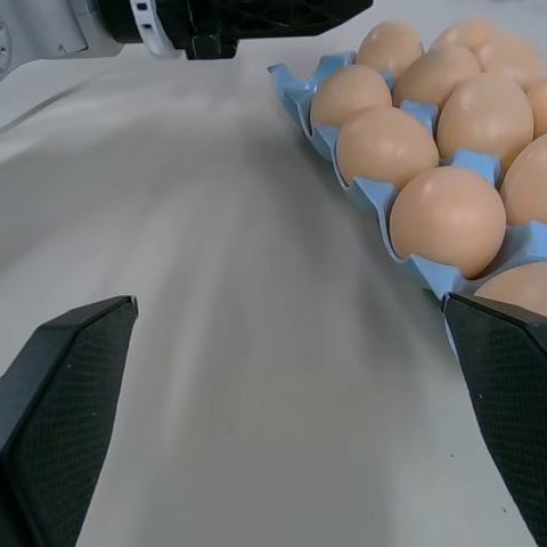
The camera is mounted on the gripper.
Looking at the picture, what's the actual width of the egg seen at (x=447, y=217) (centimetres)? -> 4.0cm
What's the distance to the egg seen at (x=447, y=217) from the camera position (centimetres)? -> That's 15.4cm.
